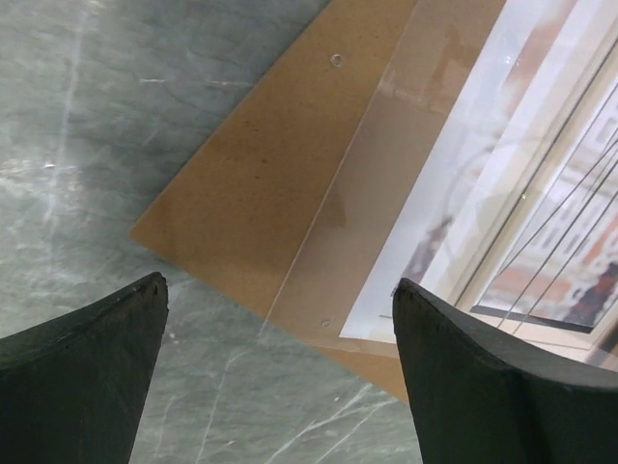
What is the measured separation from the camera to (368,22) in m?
0.137

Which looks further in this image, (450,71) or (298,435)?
(298,435)

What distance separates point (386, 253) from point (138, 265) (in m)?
0.103

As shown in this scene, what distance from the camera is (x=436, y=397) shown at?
0.103m

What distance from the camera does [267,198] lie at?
15.6cm

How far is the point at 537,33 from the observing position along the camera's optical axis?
0.507ft

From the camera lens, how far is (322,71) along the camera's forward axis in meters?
0.140

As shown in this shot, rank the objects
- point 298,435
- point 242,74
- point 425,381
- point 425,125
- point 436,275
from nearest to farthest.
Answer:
point 425,381 → point 242,74 → point 425,125 → point 436,275 → point 298,435

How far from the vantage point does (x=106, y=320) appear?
9.8 cm

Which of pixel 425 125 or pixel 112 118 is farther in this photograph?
pixel 425 125

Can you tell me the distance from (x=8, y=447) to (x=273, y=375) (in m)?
0.150

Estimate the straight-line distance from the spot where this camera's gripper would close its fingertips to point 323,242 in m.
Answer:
0.032

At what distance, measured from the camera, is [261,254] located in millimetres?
167

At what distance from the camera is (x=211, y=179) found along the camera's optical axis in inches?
5.79

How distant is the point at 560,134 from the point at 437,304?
11.5 cm

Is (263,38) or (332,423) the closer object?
(263,38)

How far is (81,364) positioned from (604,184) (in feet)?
0.744

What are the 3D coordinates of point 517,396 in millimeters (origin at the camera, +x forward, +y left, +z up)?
(66, -33, -26)

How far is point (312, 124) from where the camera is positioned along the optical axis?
0.483 ft

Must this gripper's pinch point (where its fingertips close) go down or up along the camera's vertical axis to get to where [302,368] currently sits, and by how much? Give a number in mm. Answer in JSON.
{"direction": "down", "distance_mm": 51}

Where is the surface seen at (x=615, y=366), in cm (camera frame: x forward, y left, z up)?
(28.8, -21.0, -9.2)

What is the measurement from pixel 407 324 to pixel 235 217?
73mm

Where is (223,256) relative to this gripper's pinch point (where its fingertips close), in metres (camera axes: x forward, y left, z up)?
(0.014, 0.023, 0.009)

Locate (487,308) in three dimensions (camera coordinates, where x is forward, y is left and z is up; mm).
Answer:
(221, -93, -40)

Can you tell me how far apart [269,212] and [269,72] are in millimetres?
50

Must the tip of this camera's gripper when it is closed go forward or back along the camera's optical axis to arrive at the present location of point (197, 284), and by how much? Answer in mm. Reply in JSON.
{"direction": "forward", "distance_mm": 20}

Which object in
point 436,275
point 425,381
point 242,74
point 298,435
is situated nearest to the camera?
point 425,381
